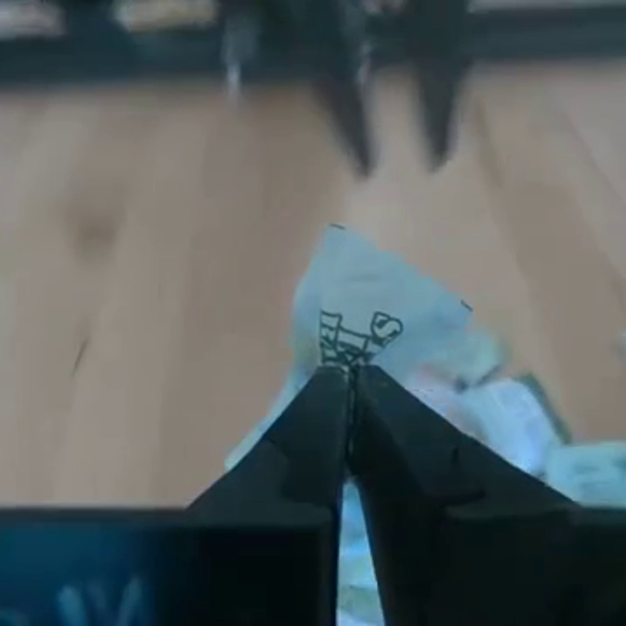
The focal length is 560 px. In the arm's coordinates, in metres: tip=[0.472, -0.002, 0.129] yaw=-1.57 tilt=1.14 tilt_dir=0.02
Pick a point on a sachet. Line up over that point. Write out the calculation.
Sachet: pixel (367, 312)
Spot straight below the gripper: (341, 587)
Gap right in the picture ≈ 0.005 m
Gap up in the picture ≈ 0.013 m
Picture right, in the arm's axes = (cos(yaw), sin(yaw)) = (cos(-1.57), sin(-1.57)) = (0.001, -1.000)
Picture up, in the arm's axes = (-sin(yaw), cos(yaw)) = (1.000, 0.001)
Move = gap right * picture right + gap up * picture up = 0.005 * (0.001, -1.000) + 0.013 * (1.000, 0.001) = (0.013, -0.005) m
New position = tip + move = (0.472, -0.002) + (0.013, -0.005) = (0.485, -0.007) m
Distance to move = sqrt(0.013^2 + (-0.005)^2) = 0.014 m
Lined up before the move (within 0.02 m)? 0.014 < 0.02, so yes
